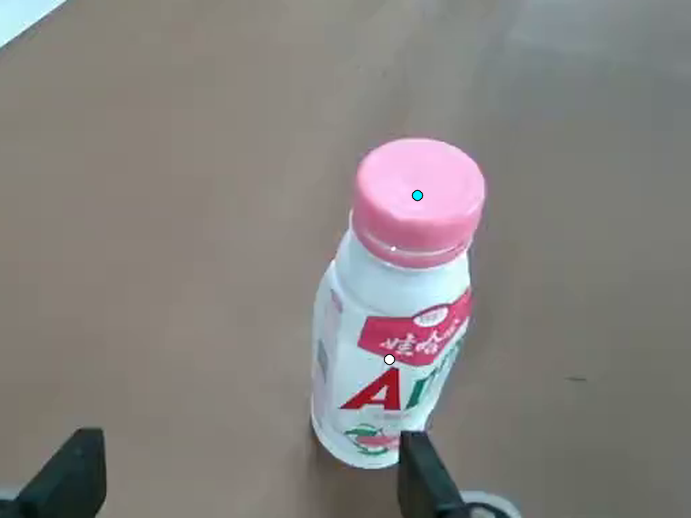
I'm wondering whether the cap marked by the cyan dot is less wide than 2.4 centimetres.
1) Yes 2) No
2
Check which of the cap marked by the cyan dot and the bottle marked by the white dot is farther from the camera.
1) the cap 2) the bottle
2
